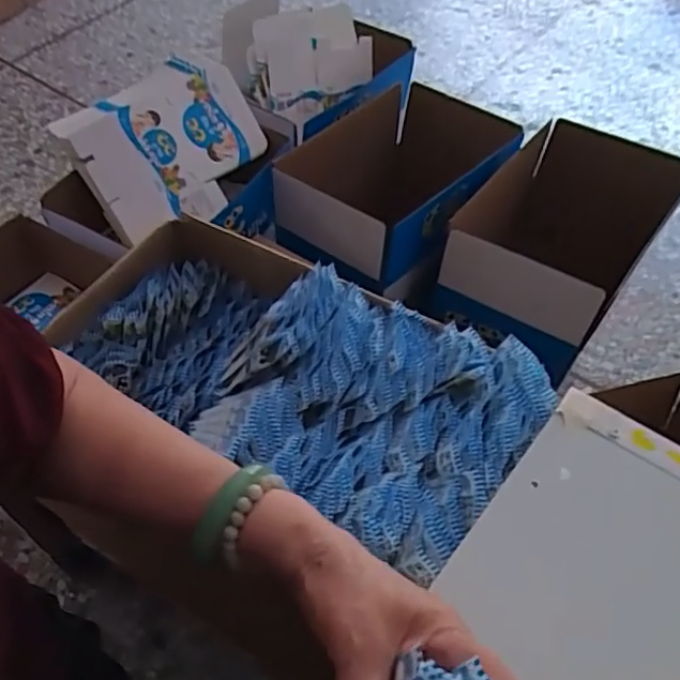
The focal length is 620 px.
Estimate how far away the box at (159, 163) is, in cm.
90.8
